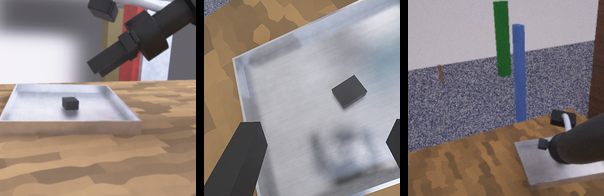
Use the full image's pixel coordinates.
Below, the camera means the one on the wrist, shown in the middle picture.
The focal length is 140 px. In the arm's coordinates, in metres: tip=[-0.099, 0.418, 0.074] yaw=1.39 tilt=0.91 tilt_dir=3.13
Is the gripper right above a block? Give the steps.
Block: pixel (349, 92)
Spot straight below the gripper: (335, 134)
Offset right in the image ≈ 0.018 m
Offset up in the image ≈ 0.045 m
Image right, in the arm's axes = (cos(yaw), sin(yaw)) = (cos(1.39), sin(1.39)) = (0.180, 0.984)
Image up, in the arm's axes = (-sin(yaw), cos(yaw)) = (-0.984, 0.180)
Move = offset right · image right + offset up · image up = 0.018 · (0.180, 0.984) + 0.045 · (-0.984, 0.180) = (-0.041, 0.026) m
New position = tip + move = (-0.099, 0.418) + (-0.041, 0.026) = (-0.140, 0.444) m
Distance to move = √((-0.041)² + 0.026²) = 0.049 m
Lined up (within 0.02 m)? 0.049 ≥ 0.02, so no
